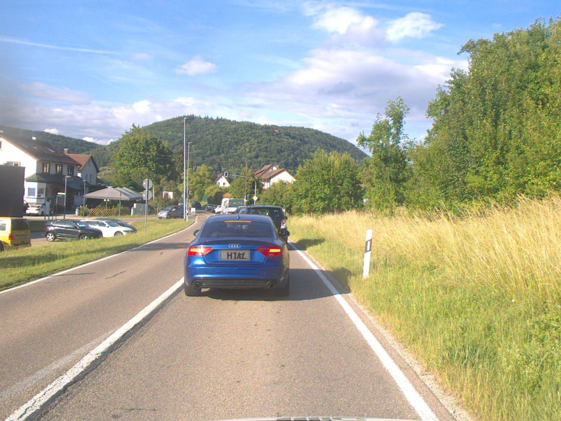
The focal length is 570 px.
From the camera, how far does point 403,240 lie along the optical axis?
595 inches

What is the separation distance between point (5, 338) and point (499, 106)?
54.7ft

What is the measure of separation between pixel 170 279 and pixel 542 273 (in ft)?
24.4

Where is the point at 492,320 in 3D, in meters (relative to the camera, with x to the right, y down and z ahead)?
(2.50, 1.23, 6.63)

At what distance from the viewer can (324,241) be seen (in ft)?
72.9

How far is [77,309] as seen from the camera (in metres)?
8.52

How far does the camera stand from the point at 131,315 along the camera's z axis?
8028 millimetres

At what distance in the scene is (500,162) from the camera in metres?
17.8

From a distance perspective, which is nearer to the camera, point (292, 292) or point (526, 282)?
point (526, 282)

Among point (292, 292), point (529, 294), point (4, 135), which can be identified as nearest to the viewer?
point (529, 294)

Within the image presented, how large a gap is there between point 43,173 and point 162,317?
3064 inches

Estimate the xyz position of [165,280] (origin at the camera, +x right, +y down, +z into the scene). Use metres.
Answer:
(-2.39, 1.39, 11.81)

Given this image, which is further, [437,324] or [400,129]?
[400,129]

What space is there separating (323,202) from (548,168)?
126ft

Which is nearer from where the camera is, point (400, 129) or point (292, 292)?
point (292, 292)

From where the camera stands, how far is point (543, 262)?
7560mm

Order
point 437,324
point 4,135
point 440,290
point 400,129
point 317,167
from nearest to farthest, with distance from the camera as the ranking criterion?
1. point 437,324
2. point 440,290
3. point 400,129
4. point 317,167
5. point 4,135

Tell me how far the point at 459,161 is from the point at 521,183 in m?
3.31

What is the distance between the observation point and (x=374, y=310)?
8504mm

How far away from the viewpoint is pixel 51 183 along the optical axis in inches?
3093

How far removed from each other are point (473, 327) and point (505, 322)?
344mm

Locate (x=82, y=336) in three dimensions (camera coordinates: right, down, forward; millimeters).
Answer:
(-2368, 1437, 6818)

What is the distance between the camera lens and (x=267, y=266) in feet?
29.4
